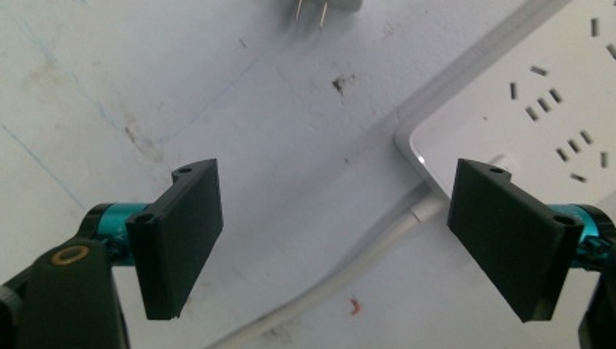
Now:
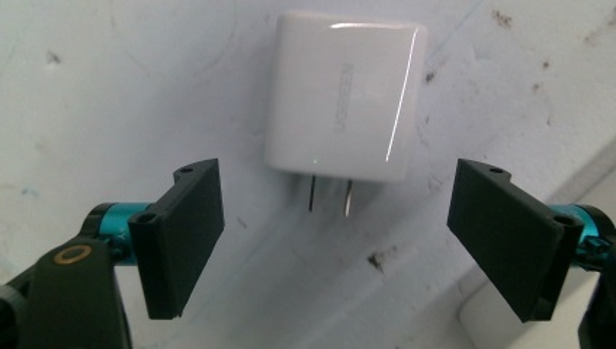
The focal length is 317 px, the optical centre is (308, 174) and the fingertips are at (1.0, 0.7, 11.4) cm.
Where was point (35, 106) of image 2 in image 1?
out of view
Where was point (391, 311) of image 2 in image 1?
[345, 128]
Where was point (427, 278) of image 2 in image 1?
[375, 104]
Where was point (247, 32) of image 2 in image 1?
out of view
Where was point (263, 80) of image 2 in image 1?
out of view
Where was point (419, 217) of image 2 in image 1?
[374, 53]
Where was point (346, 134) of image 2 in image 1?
out of view
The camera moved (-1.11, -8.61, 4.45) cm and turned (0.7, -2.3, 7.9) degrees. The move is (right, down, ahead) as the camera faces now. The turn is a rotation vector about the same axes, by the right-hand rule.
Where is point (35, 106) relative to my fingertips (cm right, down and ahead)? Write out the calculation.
Same point in image 1: out of view, so can't triangulate
Depth by eye ≈ 13.0 cm
Right of the camera = (x - centre x) · depth / focal length = (35 - 308) · 13.0 / 317 = -11.2 cm
Down from the camera = (y - centre y) · depth / focal length = (106 - 174) · 13.0 / 317 = -2.8 cm
Offset = (right, down, depth) - fingertips = (-11.2, -2.8, 13.0) - (1.0, 0.7, 11.4) = (-12.2, -3.5, 1.6) cm
Between the fingers? no
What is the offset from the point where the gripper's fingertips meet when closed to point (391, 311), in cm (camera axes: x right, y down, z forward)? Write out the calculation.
Same point in image 1: (345, 128)
Lens distortion: small
Corrected for the turn = (345, 128) rotated by (-0.7, 2.3, -7.9) degrees = (351, 126)
Parallax in y = 126 - 311 = -185 px
Pixels from centre = 126 - 174 = -48 px
Depth = (focal length · move down - pixels from centre · move ahead) / parallax = (317 · (-8.61) - (-48) · 4.45) / (-185) = (-2729.37 - (-213.6)) / (-185) = -2515.77 / (-185) = 13.6 cm
Right of the camera = (x - centre x) · depth / focal length = (391 - 308) · 13.6 / 317 = 3.6 cm
Down from the camera = (y - centre y) · depth / focal length = (311 - 174) · 13.6 / 317 = 5.9 cm
Offset = (right, down, depth) - fingertips = (3.6, 5.9, 13.6) - (1.0, 0.7, 11.4) = (2.6, 5.2, 2.2) cm
Between the fingers? no
